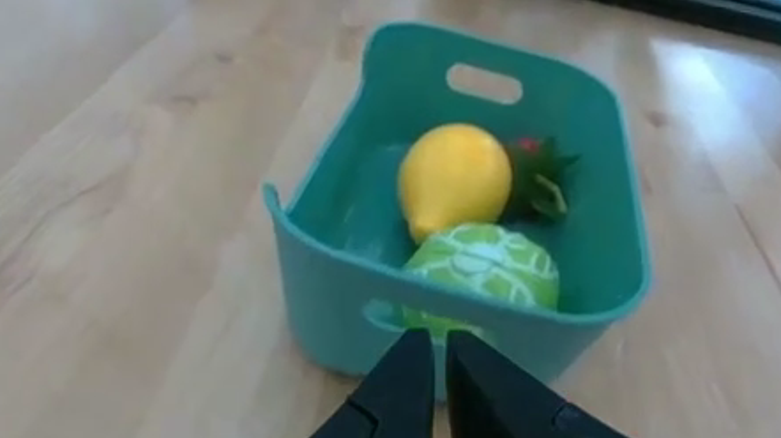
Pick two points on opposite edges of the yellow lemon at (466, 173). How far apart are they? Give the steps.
Physical size: about 4.3 cm
Edges: (399, 193), (509, 161)
Size in pixels = sqrt((509 - 399)^2 + (193 - 161)^2) = 115 px
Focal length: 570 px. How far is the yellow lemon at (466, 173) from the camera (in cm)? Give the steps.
Depth = focal length * physical size / size in pixels = 570 * 4.3 / 115 = 21.3 cm
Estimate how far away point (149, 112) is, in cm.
26.9
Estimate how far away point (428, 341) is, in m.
0.100
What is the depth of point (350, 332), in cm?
16.0
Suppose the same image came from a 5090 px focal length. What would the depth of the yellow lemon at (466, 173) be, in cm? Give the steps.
Depth = focal length * physical size / size in pixels = 5090 * 4.3 / 115 = 190.3 cm
